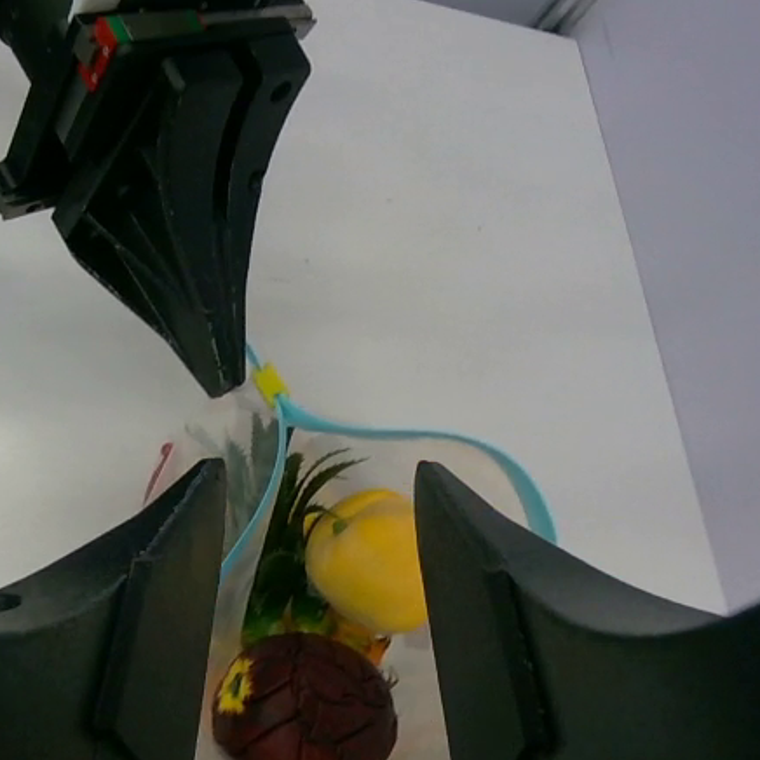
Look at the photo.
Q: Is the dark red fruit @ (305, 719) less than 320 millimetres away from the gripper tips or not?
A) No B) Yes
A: B) Yes
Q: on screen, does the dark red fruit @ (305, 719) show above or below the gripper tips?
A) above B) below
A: B) below
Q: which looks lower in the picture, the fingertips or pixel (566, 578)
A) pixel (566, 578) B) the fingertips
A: A) pixel (566, 578)
